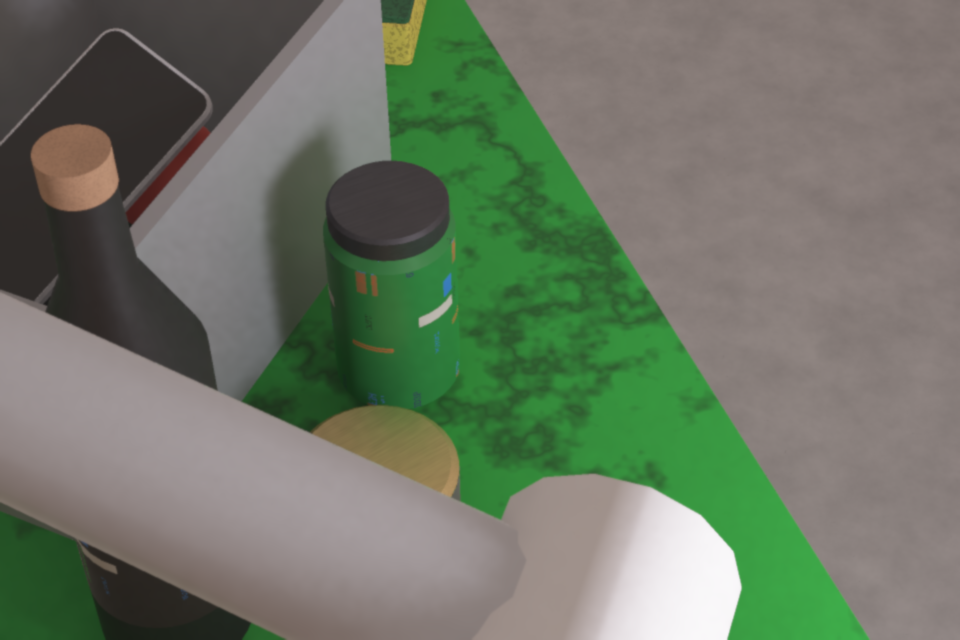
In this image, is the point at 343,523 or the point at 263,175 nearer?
the point at 343,523

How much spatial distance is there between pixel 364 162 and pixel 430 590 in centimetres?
56.9

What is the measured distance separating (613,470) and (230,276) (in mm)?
223

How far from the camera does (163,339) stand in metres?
0.751

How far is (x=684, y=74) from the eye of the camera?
261.0cm

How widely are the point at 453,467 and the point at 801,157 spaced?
1.645 m

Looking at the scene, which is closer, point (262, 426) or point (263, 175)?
point (262, 426)

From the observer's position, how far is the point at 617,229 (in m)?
2.396

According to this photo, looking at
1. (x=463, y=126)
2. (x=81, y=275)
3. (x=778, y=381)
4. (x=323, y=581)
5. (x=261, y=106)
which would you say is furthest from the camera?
(x=778, y=381)

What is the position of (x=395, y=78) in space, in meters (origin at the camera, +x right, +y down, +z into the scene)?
(-0.055, -0.156, 1.194)

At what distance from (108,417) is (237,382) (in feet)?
1.477

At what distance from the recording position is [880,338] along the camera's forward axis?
7.407 ft

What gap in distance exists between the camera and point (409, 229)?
911 mm

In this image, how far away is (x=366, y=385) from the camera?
3.229 feet

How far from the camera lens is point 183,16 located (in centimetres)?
108.0

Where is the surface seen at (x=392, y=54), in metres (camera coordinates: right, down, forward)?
(-0.057, -0.172, 1.195)

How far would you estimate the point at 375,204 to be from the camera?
0.924m
